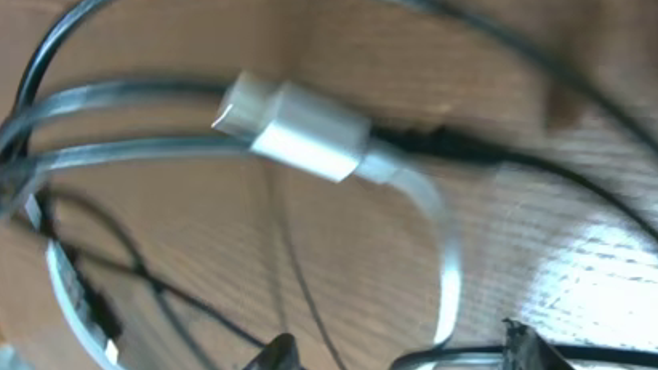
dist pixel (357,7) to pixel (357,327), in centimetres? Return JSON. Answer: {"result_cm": 13.8}
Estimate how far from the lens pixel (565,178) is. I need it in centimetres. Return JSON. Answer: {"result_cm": 15.2}
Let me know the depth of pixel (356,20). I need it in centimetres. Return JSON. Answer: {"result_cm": 20.4}
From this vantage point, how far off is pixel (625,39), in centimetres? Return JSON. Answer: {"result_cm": 13.3}
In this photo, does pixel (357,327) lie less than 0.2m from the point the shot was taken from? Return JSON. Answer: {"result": false}
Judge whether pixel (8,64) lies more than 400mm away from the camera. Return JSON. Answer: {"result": true}
